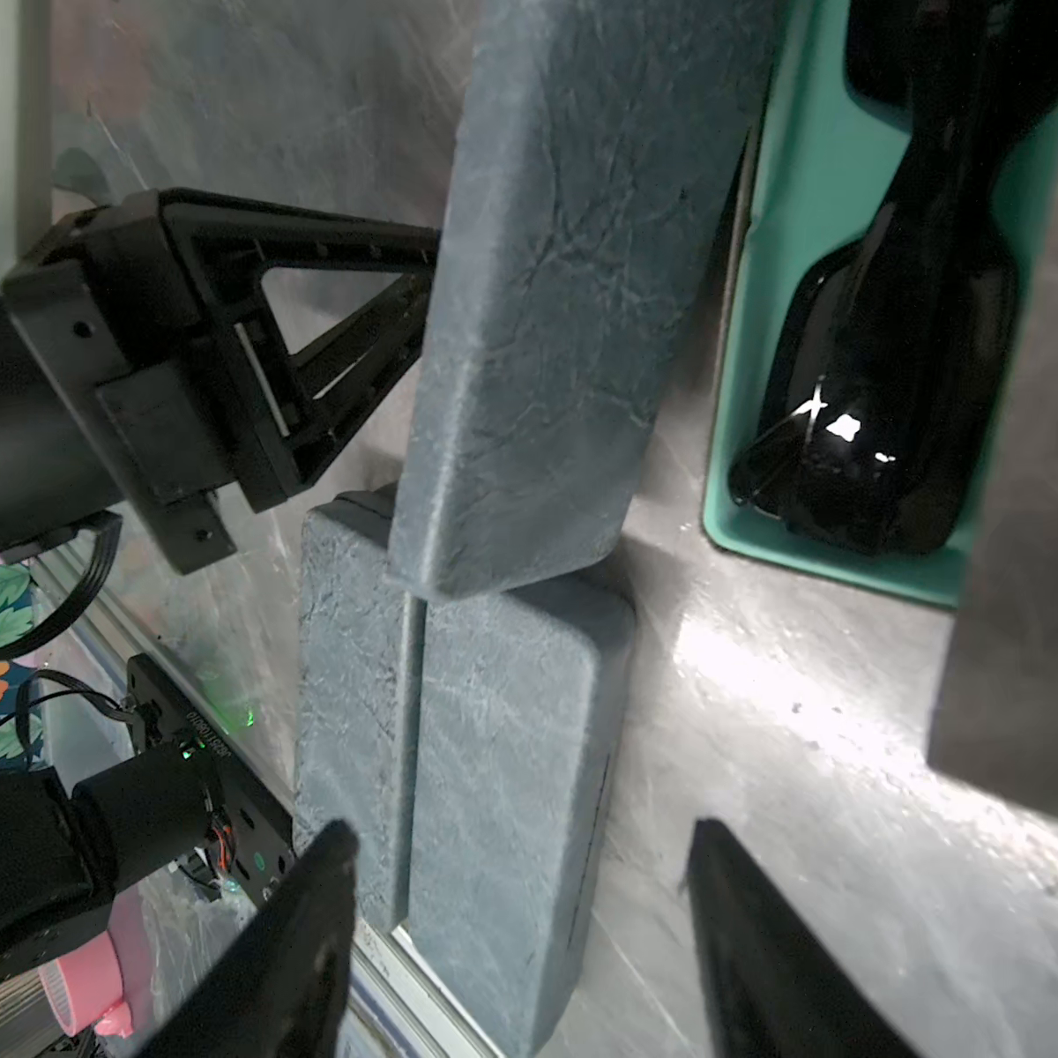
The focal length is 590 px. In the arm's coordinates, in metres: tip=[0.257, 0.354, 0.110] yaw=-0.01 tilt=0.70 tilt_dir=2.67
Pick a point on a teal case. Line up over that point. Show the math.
Teal case: pixel (828, 156)
Going straight down, the gripper lands at: (706, 654)
Gap right in the picture ≈ 0.022 m
Gap up in the picture ≈ 0.119 m
Picture right, in the arm's axes = (cos(yaw), sin(yaw)) = (cos(-0.01), sin(-0.01)) = (1.000, -0.010)
Picture up, in the arm's axes = (-sin(yaw), cos(yaw)) = (0.010, 1.000)
Move = gap right · picture right + gap up · picture up = 0.022 · (1.000, -0.010) + 0.119 · (0.010, 1.000) = (0.023, 0.119) m
Target = tip + move = (0.257, 0.354) + (0.023, 0.119) = (0.280, 0.473) m
Distance to move = √(0.023² + 0.119²) = 0.121 m
Lined up already (within 0.02 m)? 0.121 ≥ 0.02, so no
